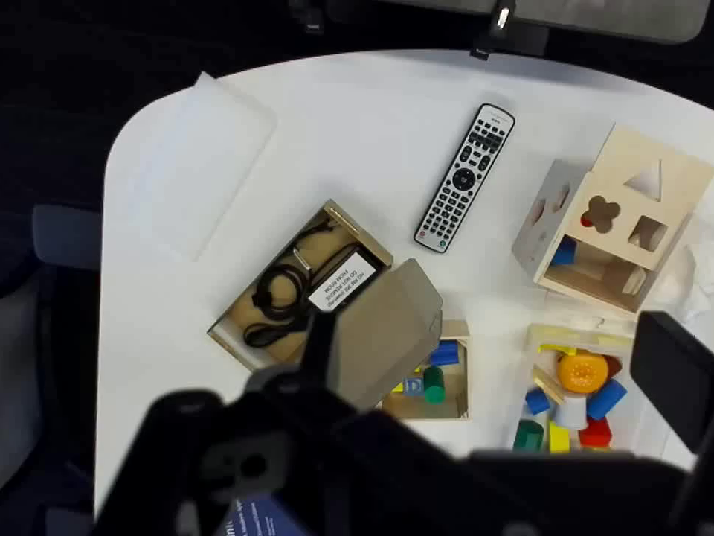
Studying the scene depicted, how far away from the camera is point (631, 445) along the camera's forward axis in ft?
2.735

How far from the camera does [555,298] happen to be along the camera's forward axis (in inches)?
30.64

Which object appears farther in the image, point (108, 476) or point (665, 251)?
point (108, 476)

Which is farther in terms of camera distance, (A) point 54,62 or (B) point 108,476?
(A) point 54,62

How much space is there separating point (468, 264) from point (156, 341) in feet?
1.593

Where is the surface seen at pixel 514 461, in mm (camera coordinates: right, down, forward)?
(27, 34, 94)

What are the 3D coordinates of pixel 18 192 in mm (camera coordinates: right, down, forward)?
(-1012, -226, 1686)

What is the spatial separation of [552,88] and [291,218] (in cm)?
39.1

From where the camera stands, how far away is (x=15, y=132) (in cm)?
164.6

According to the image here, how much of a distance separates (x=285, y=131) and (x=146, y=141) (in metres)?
0.193

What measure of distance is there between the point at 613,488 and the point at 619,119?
0.726 metres

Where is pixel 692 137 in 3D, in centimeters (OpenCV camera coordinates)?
(44.2, -17.2, 70.1)

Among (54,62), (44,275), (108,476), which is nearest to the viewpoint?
(108,476)

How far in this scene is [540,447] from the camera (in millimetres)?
814

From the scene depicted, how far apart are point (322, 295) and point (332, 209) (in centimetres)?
12.3

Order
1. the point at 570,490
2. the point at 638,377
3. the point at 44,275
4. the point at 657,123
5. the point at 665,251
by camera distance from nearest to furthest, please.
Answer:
1. the point at 570,490
2. the point at 638,377
3. the point at 665,251
4. the point at 657,123
5. the point at 44,275

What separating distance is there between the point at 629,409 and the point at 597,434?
0.068 metres

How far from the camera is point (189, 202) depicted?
0.780 meters

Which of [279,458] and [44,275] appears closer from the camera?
[279,458]

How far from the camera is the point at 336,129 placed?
0.738 meters

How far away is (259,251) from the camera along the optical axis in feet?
2.606

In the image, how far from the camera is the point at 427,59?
2.309ft

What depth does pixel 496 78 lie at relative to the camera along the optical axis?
2.306ft
